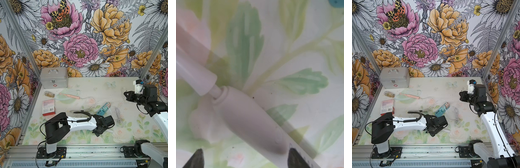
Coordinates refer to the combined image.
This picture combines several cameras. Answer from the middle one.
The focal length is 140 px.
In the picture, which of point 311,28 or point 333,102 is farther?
point 333,102

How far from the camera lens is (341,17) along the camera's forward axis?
0.10m

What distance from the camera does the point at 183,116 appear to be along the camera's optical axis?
0.09 metres

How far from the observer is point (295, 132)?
0.449ft

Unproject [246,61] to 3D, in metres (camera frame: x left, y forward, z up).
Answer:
(0.009, 0.092, 0.014)

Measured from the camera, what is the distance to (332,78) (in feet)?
0.41

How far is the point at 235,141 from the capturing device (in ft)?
0.38

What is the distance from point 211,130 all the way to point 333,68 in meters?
0.11

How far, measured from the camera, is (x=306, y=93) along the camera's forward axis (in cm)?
12.2

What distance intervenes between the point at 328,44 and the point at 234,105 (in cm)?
8.1

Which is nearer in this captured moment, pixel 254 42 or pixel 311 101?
pixel 254 42

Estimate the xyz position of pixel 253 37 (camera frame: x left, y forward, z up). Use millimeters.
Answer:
(5, 87, 27)

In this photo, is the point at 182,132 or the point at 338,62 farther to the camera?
the point at 338,62

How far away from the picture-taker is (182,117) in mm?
93

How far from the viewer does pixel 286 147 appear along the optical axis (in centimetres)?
10.6

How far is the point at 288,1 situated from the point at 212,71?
62 mm

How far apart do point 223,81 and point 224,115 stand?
0.071ft
